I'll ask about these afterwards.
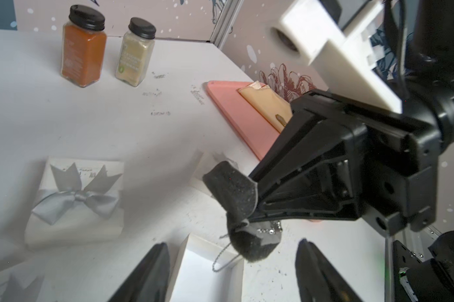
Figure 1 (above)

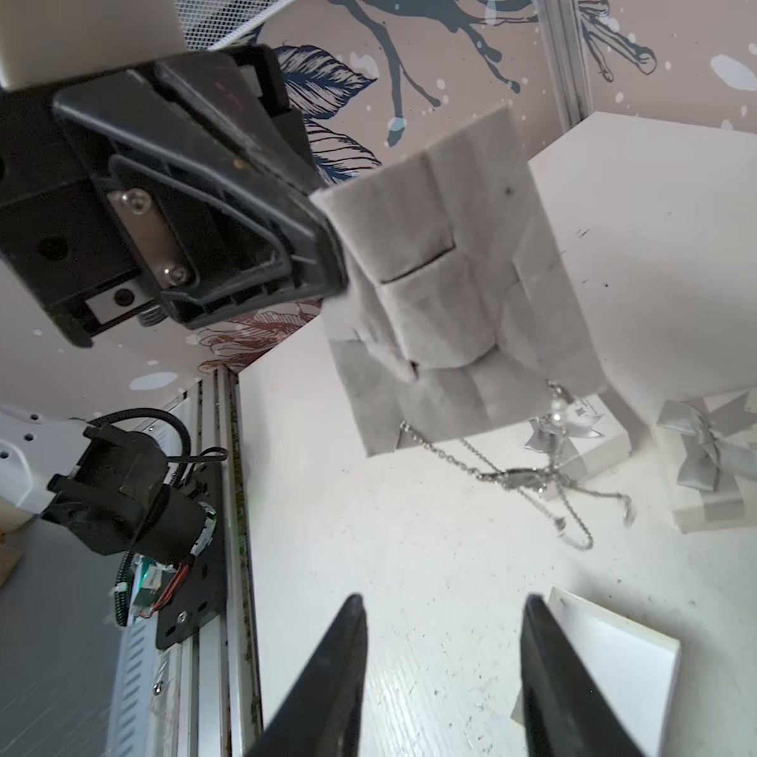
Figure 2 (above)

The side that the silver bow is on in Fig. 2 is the right.
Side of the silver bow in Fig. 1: left.
